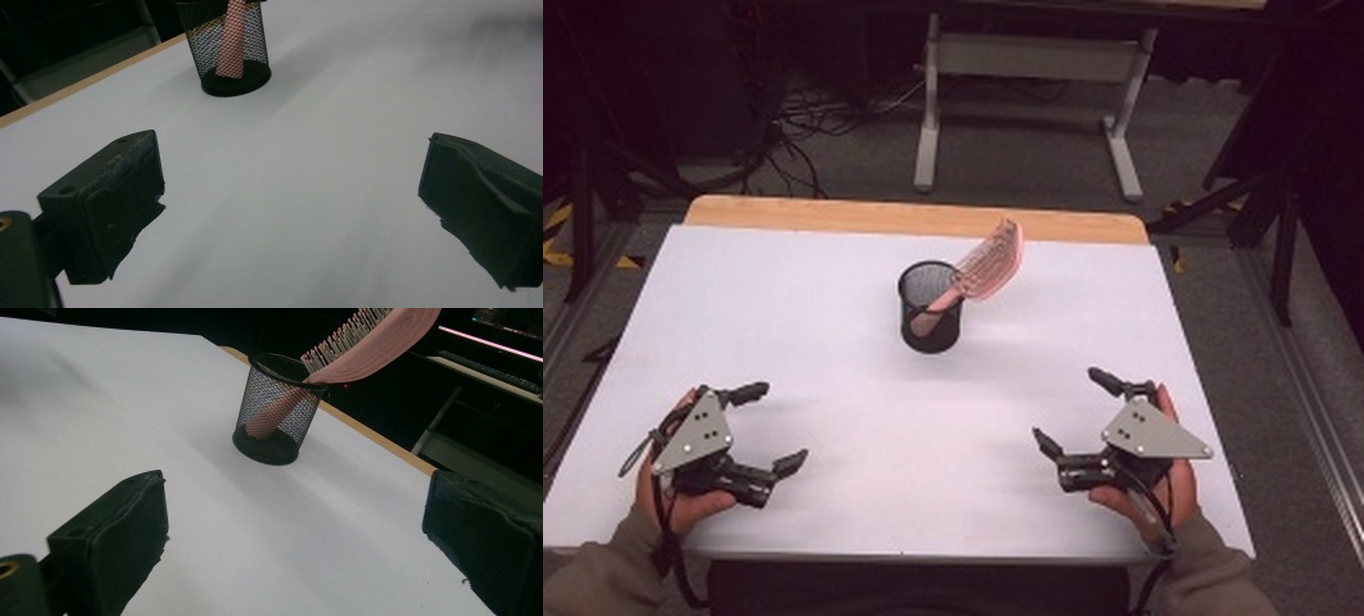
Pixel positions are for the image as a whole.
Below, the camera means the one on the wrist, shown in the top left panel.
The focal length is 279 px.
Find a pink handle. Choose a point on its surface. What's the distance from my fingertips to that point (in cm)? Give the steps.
Where the fingertips would meet: pixel (296, 159), depth ≈ 11.2 cm
Pink handle: pixel (232, 39), depth ≈ 27.0 cm
Ahead = object depth − fingertip depth = 27.0 − 11.2 = 15.8 cm
Right of the fingertips ≈ -4.8 cm
Down from the fingertips ≈ -11.4 cm
Total distance = √(ahead² + right² + down²) = √(15.8² + (-4.8)² + (-11.4)²) = 20.1 cm
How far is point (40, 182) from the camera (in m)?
0.234
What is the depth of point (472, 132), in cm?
20.9
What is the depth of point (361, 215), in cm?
16.7
